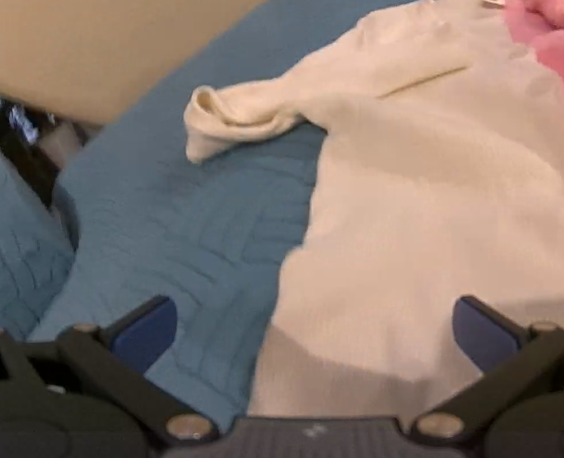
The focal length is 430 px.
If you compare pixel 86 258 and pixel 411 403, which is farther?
pixel 86 258

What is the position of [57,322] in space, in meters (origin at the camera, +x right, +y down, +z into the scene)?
(-0.180, 0.076, 0.303)

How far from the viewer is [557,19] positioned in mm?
270

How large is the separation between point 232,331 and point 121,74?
0.706 m

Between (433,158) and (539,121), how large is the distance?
0.225 ft

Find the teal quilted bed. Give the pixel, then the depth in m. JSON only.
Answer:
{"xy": [184, 209], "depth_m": 0.320}

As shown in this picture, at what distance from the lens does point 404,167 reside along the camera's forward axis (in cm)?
23.3

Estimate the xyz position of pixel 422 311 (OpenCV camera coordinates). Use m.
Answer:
(0.058, 0.035, 0.170)

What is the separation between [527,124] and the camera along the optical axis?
211mm

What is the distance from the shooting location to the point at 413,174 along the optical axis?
226 mm

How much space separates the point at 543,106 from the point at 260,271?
19.4 cm

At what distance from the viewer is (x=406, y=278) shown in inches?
7.27

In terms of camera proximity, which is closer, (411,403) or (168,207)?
(411,403)

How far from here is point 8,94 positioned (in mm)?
647

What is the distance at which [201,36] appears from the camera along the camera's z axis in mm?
813

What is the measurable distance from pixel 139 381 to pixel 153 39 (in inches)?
32.67

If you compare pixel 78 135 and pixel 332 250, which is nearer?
pixel 332 250

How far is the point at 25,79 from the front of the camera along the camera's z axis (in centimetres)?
65.4
